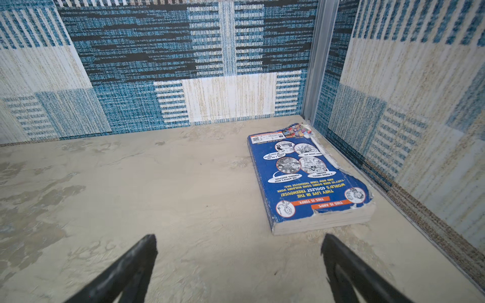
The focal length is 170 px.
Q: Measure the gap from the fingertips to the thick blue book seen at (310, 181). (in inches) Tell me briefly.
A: approx 7.1 inches
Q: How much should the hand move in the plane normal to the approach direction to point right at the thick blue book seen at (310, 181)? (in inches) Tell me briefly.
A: Shift 4.0 inches right and 2.4 inches down.
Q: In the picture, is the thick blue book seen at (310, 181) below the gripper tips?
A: No.
